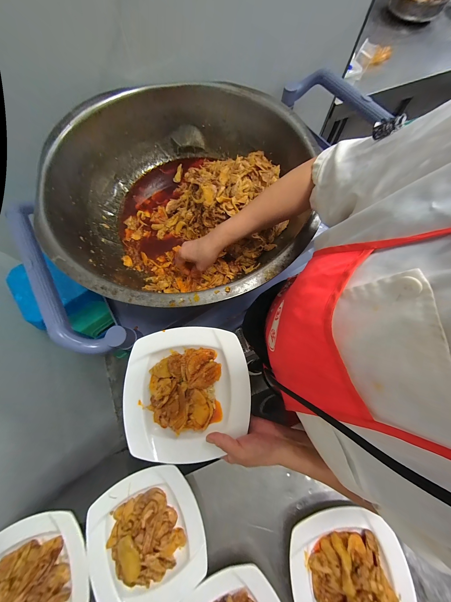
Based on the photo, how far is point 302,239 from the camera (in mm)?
385

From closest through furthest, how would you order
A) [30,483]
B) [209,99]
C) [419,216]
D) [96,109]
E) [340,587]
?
[419,216]
[340,587]
[96,109]
[209,99]
[30,483]

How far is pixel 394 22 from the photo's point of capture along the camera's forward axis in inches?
32.27

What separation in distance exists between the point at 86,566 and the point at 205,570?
8.10 inches

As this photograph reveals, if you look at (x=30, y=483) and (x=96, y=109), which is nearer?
(x=96, y=109)

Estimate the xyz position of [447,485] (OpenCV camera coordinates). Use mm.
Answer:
(164, 136, 148)

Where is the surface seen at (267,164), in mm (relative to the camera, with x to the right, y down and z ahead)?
(115, -380, 553)

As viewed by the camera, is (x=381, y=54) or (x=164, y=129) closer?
(x=164, y=129)

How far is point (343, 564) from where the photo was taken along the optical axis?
333 mm

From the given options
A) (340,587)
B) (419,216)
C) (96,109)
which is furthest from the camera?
(96,109)

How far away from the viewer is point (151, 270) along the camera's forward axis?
527 millimetres

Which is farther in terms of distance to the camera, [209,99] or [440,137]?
[209,99]

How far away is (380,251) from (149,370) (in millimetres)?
362

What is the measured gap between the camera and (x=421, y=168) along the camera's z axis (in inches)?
6.90

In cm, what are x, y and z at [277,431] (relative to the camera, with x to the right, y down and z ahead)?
(8.2, 20.5, 31.4)

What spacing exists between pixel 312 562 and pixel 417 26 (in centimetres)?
176.6

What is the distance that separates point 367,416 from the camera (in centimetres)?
18.2

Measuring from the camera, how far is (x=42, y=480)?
0.65 meters

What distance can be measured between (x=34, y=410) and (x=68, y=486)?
1.003 feet

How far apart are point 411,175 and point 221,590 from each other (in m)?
0.65

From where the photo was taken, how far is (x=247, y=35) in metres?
0.72

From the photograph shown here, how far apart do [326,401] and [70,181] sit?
2.201ft

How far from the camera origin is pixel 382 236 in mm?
187
